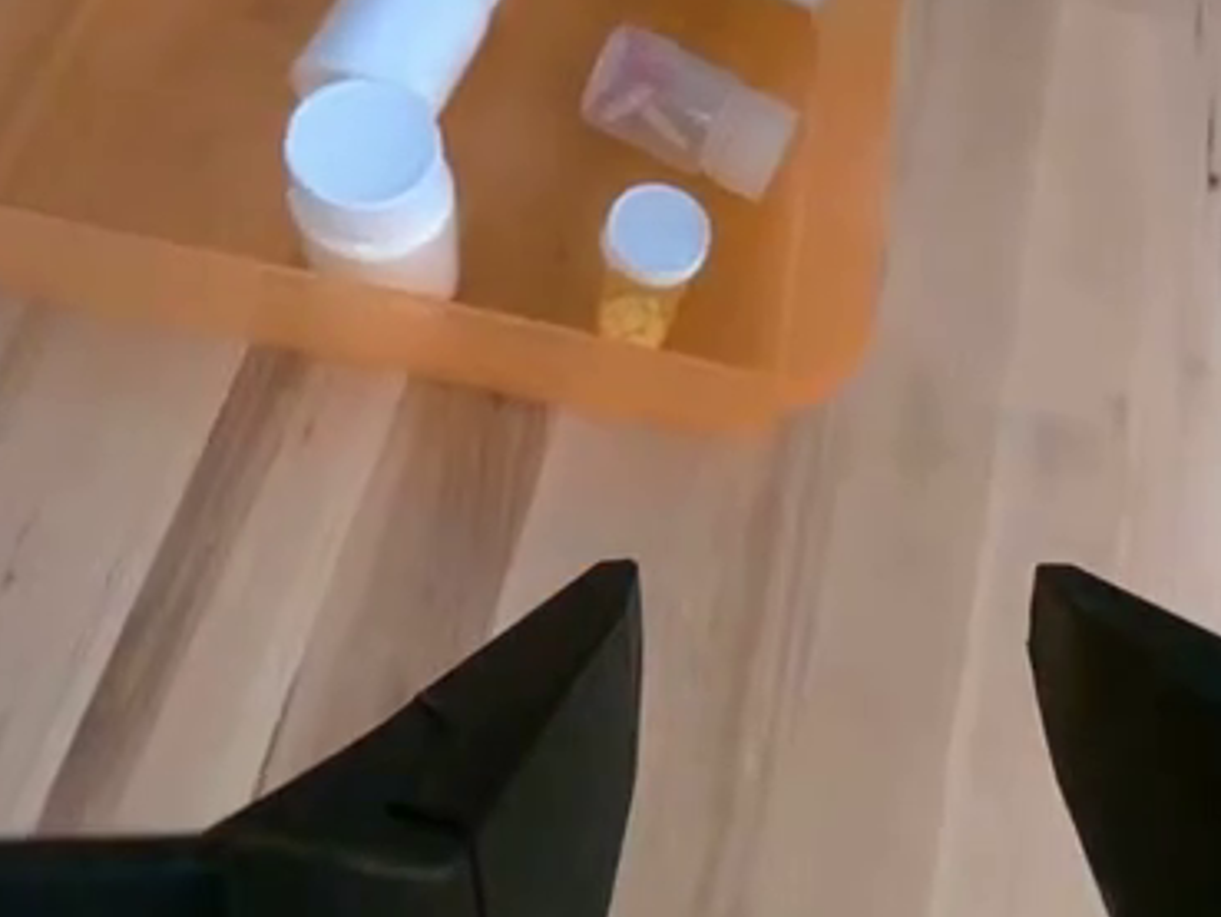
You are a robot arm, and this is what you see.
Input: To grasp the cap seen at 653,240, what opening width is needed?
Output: 0.027 metres
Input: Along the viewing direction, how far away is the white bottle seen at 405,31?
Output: 0.294 metres
